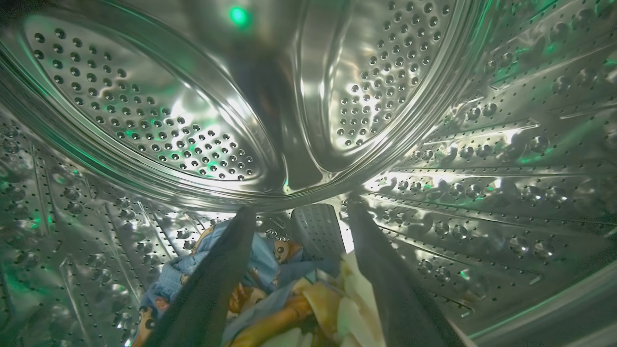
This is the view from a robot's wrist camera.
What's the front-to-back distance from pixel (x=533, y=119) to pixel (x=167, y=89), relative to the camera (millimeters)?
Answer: Roughly 57 mm.
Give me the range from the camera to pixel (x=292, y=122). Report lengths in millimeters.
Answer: Roughly 262 mm.
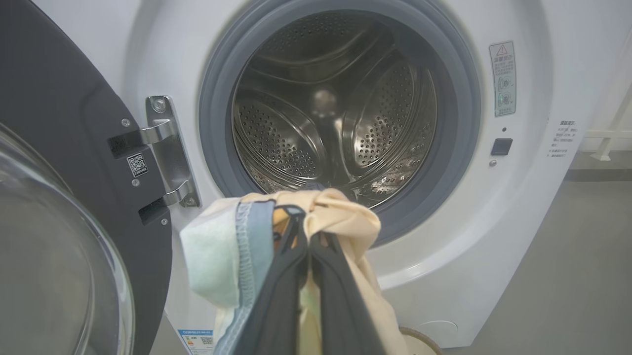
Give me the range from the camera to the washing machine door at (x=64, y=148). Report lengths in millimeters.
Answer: Roughly 169 mm.
